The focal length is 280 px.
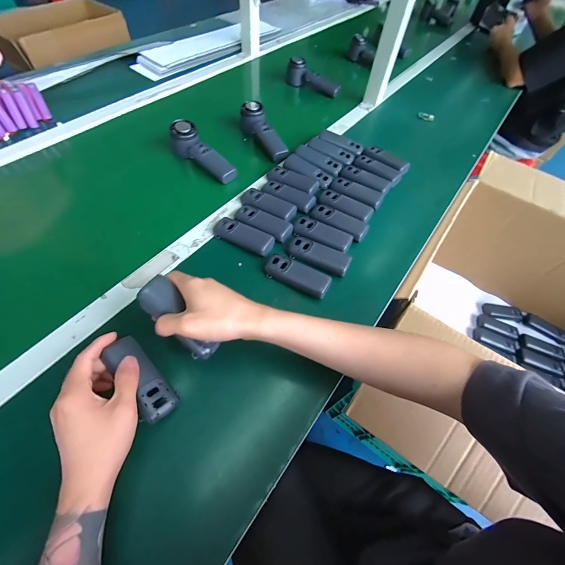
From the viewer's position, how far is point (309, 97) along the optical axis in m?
0.81

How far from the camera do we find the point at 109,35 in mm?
1039

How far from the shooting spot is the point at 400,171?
0.59 m

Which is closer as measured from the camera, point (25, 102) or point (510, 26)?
point (25, 102)

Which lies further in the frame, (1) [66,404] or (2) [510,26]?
(2) [510,26]

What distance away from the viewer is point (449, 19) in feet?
3.82

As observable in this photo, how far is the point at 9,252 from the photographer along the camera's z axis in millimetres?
864

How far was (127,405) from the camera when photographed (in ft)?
0.94

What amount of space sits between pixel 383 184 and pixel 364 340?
382 millimetres

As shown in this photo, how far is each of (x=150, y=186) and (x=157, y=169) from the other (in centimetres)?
7.1

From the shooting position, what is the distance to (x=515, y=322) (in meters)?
0.77

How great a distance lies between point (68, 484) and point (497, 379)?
0.41 m

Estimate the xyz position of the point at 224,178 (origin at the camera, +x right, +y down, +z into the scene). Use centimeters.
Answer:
(-11.4, -20.3, 54.7)

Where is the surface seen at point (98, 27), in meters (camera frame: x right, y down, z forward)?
(-0.663, -0.917, 1.010)

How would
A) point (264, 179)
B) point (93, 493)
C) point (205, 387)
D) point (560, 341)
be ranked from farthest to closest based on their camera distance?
point (560, 341)
point (264, 179)
point (205, 387)
point (93, 493)

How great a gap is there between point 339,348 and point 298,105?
0.82 meters

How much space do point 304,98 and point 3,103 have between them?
700mm

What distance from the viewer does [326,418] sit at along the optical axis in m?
1.00

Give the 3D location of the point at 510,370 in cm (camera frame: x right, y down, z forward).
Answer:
(22.3, 8.6, 27.5)

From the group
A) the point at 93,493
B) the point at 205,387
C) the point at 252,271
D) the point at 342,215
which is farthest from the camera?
the point at 342,215

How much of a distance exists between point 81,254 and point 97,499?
1.01m

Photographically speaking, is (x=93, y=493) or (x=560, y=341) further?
(x=560, y=341)

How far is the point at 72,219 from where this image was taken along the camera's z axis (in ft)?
3.20
